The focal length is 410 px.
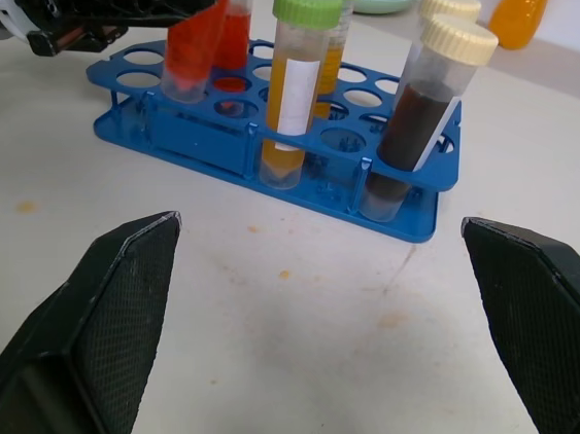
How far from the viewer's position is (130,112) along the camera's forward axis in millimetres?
302

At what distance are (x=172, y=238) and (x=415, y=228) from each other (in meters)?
0.200

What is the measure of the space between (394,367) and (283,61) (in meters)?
0.165

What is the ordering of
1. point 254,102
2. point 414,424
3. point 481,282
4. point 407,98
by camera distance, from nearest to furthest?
point 481,282 < point 414,424 < point 407,98 < point 254,102

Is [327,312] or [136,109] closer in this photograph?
[327,312]

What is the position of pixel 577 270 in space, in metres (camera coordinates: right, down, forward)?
(0.049, 0.009, 0.070)

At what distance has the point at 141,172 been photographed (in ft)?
0.888

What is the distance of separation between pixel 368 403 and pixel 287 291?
0.224 feet

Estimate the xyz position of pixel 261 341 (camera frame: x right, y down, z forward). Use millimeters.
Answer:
(-14, 60, 196)

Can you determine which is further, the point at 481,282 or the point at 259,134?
the point at 259,134

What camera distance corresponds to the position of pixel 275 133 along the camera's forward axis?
0.246 metres

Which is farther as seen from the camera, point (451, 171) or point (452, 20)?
point (451, 171)

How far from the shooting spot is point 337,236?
0.845 feet

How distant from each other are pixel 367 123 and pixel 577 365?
22.7 centimetres

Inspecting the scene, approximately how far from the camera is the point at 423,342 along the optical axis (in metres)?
0.208

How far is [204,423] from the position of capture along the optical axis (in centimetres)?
16.5

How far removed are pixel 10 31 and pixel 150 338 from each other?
0.728 ft

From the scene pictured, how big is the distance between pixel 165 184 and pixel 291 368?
146 millimetres

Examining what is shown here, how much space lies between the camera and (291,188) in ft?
0.885

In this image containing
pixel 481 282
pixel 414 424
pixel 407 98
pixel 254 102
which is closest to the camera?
pixel 481 282

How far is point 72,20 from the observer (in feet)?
0.713

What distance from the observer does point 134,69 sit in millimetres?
279

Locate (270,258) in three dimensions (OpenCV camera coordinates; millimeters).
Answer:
(-11, 24, 236)
